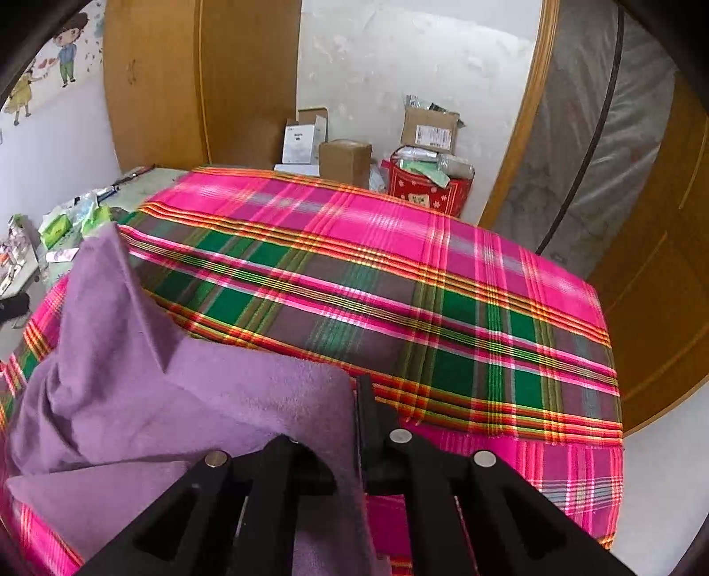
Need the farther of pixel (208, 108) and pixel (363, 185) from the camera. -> pixel (363, 185)
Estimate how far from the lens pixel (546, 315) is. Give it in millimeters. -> 266
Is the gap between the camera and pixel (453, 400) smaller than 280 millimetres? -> yes
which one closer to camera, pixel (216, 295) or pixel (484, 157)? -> pixel (216, 295)
